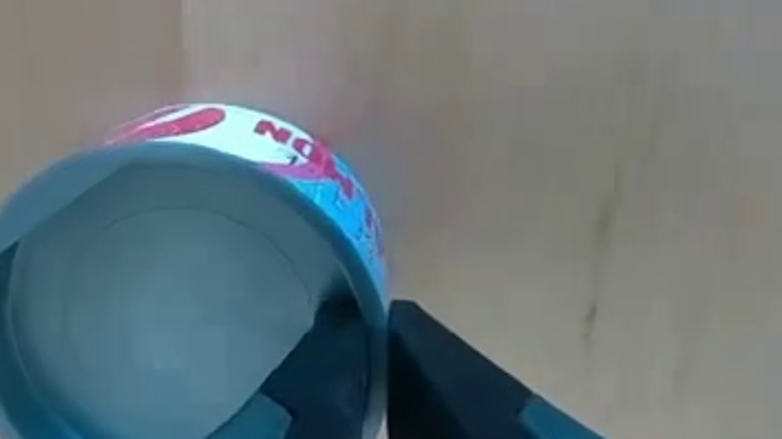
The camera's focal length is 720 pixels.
Question: If I'm looking through this camera, how far away is the small can located at (168,334), in cm? Reply in plain English.
Answer: Looking through the camera, the small can located at (168,334) is about 11.8 cm away.

Question: Hey, is the hand aimed at the small can located at (168,334) to within about 4.4 cm?
Answer: yes

